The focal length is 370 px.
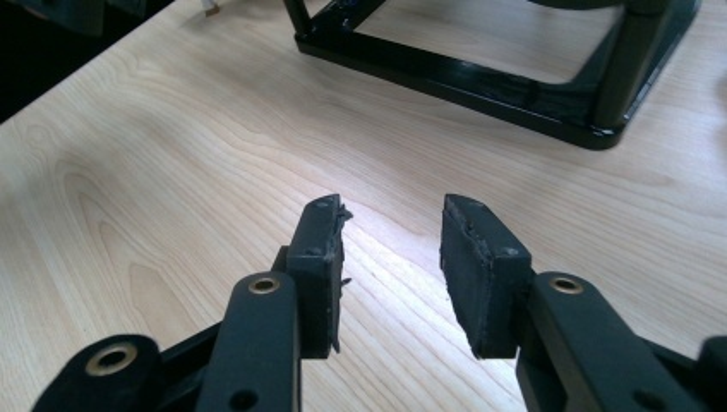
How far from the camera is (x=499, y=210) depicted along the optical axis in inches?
7.99

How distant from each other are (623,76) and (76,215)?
0.376 metres

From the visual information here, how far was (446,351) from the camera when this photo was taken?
0.172m

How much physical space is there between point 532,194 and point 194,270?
0.206 meters

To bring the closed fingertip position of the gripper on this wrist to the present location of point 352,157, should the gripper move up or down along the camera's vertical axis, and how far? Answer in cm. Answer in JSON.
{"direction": "up", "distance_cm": 3.9}

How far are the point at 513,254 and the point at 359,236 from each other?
0.481 feet

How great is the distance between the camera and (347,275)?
0.673 feet

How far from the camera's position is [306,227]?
8.6 cm

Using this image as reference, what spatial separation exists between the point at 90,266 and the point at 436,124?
0.850 ft

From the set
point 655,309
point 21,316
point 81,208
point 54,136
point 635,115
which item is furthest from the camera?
point 54,136

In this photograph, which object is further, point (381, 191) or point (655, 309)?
point (381, 191)

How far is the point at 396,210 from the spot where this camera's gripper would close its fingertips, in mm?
108

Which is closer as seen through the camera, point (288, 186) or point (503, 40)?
point (288, 186)

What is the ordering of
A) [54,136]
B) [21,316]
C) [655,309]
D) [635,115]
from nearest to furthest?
[655,309] < [635,115] < [21,316] < [54,136]

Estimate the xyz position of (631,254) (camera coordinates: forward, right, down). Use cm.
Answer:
(17.3, 12.6, 2.3)

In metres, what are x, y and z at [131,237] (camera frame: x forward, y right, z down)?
(0.264, -0.165, 0.023)

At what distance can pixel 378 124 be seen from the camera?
26.3cm

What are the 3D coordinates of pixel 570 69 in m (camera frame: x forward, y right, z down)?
(0.245, 0.137, -0.090)

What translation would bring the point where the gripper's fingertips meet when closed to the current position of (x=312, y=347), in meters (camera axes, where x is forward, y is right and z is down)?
(-0.035, -0.019, 0.023)

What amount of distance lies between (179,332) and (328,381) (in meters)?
0.096

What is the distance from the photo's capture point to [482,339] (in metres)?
0.079

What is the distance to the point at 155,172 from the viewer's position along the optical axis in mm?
297

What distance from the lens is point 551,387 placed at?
0.064m

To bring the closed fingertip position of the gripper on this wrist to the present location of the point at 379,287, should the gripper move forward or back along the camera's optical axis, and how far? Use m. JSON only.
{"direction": "forward", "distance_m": 0.084}

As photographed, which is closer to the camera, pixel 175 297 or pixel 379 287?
pixel 379 287

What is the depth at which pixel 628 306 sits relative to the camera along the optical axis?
16.3cm

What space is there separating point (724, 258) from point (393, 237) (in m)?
0.150
